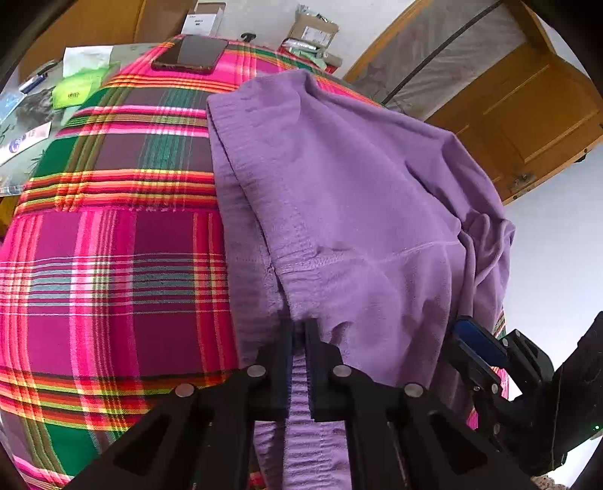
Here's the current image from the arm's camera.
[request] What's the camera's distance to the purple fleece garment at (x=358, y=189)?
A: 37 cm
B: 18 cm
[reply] B
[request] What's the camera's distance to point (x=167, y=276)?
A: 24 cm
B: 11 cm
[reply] B
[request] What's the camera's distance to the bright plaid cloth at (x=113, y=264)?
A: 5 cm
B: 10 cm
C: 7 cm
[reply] B
